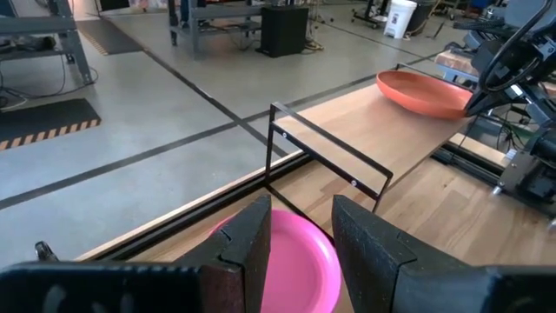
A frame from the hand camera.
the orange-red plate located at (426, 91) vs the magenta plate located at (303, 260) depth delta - 16.9 cm
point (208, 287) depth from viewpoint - 3.6 cm
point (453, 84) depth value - 57.2 cm
